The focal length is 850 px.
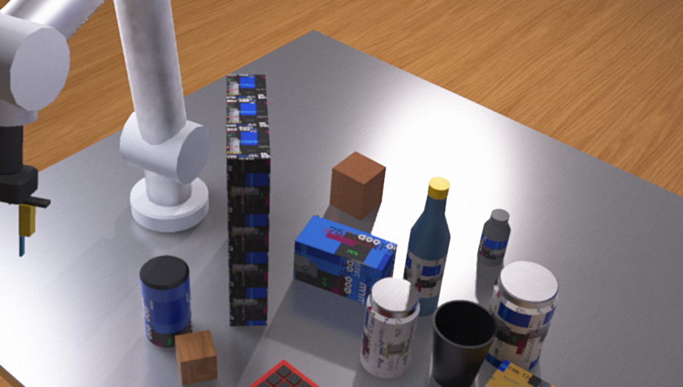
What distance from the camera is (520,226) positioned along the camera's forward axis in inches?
57.38

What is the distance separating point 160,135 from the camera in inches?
50.64

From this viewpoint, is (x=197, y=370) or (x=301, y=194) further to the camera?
(x=301, y=194)

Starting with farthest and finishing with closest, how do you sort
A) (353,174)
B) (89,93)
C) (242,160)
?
(89,93) → (353,174) → (242,160)

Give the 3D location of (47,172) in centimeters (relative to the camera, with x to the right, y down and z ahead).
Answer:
(-51.0, -3.7, 148.4)

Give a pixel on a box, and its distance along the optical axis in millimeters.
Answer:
(247, 198), 1089 millimeters

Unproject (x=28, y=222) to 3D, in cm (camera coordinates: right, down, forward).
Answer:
(-38.1, 3.5, 103.9)

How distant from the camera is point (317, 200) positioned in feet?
4.836

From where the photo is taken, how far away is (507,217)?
1.330 m

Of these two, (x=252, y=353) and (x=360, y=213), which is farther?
(x=360, y=213)

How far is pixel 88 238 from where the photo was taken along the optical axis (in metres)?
1.361

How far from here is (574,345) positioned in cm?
125.3

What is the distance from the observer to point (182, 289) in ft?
3.739

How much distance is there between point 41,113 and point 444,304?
1962 millimetres

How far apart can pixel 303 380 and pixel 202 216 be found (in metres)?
0.375

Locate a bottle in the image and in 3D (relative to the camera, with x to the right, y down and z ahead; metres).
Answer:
(429, 247), at (0.123, 0.075, 1.190)

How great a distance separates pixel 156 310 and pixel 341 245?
28.7cm

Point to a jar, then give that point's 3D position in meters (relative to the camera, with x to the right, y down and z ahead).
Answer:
(522,313), at (0.238, 0.157, 1.125)

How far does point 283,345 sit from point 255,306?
6.7 centimetres

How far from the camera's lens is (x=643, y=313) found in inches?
51.77
